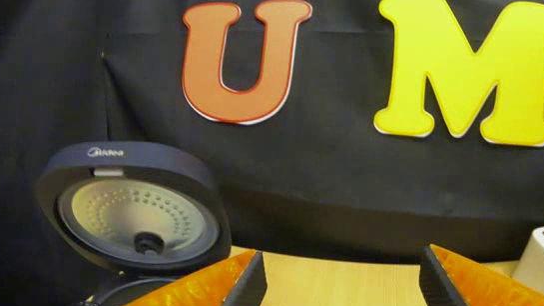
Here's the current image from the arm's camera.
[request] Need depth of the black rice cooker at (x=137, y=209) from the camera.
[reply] around 31.8cm
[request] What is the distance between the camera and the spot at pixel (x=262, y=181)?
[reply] around 64.8cm
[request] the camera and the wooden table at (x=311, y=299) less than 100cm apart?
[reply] yes
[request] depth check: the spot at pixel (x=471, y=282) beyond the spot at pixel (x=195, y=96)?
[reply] no
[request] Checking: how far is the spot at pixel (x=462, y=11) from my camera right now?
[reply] around 38.7cm
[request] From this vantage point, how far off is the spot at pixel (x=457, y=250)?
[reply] around 54.7cm
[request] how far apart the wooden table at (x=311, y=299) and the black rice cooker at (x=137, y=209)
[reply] around 38.0cm
